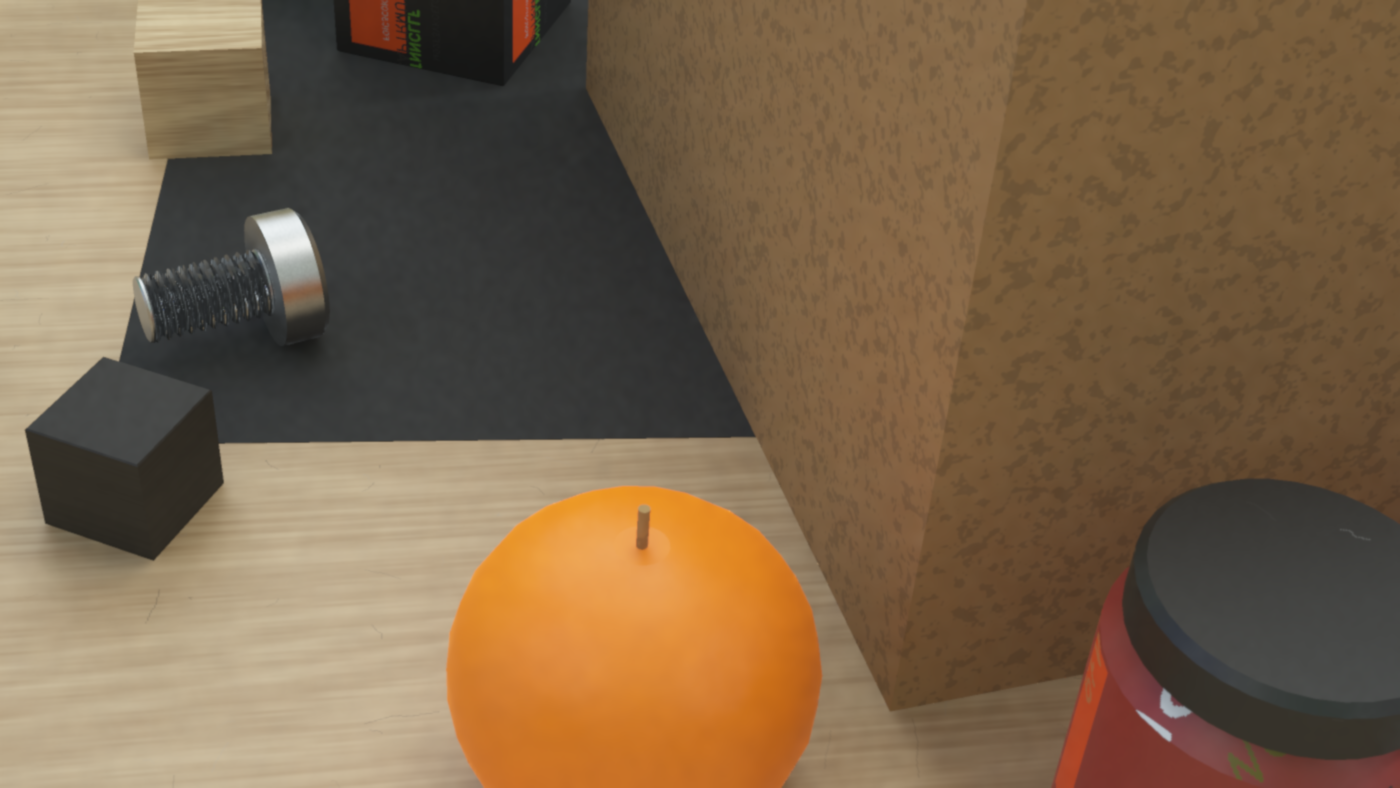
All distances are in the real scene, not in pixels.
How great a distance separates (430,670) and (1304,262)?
22.0 cm

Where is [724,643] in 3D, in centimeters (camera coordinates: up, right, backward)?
(-4.9, 0.5, -36.5)

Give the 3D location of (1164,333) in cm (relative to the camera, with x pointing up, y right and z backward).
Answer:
(1.3, 9.7, -38.8)

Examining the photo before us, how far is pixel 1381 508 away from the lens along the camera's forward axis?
1.472ft

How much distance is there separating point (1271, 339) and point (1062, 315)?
0.180 ft

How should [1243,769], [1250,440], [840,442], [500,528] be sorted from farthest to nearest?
1. [500,528]
2. [840,442]
3. [1250,440]
4. [1243,769]

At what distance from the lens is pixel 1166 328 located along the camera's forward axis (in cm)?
38.7

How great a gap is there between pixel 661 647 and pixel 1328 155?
6.49 inches

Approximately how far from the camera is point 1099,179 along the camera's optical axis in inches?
14.00

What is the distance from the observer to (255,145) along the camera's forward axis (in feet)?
2.007

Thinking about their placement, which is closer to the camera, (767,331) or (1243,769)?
(1243,769)

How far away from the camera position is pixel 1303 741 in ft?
1.066

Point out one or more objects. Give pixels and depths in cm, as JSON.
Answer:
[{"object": "cube", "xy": [203, 78], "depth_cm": 59.3}, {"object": "bolt", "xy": [244, 286], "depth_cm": 51.8}]

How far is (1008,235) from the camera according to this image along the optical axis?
1.174ft

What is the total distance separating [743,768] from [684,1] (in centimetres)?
24.5

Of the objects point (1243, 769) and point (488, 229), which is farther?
point (488, 229)

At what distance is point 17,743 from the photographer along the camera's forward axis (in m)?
0.419

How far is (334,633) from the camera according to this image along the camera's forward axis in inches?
17.75
